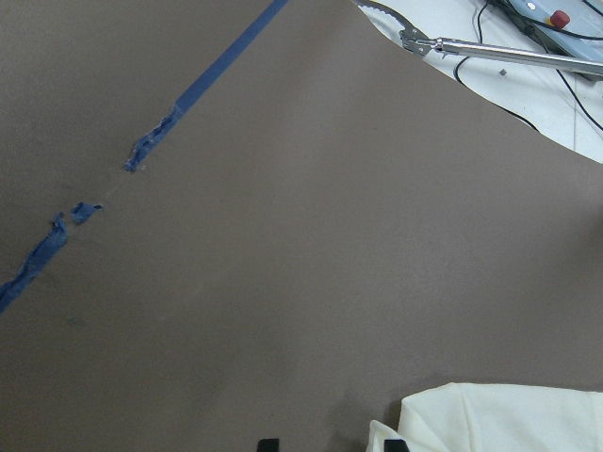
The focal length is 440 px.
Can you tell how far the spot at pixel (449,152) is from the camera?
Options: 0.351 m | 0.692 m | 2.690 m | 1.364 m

0.351 m

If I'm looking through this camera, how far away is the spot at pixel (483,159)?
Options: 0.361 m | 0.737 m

0.361 m

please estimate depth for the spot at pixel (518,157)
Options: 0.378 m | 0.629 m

0.378 m

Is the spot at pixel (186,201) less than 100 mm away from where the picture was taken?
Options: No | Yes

No

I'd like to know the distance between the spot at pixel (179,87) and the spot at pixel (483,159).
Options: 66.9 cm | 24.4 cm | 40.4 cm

24.4 cm

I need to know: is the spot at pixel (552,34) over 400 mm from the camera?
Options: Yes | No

Yes

